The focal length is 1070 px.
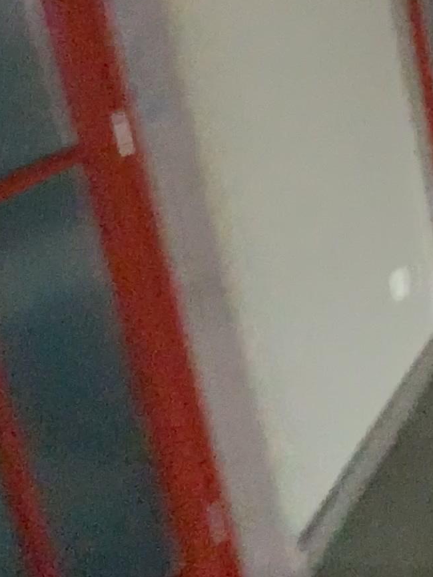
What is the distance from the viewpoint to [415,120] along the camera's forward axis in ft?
11.6

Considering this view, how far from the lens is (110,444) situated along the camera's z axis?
2105mm

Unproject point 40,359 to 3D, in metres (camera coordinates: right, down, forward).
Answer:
(-0.31, 0.12, 1.95)

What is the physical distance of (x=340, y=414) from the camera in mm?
2865

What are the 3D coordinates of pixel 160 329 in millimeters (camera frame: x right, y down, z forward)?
(-114, 82, 2230)

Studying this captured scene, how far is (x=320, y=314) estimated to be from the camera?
279cm

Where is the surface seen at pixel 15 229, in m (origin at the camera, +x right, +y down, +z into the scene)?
(-0.35, -0.10, 1.91)

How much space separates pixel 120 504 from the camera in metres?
2.36

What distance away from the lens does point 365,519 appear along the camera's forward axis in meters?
2.71

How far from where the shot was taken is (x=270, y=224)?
2575 mm

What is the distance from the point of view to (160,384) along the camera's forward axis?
87.2 inches

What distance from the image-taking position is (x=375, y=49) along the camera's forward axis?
3236 millimetres
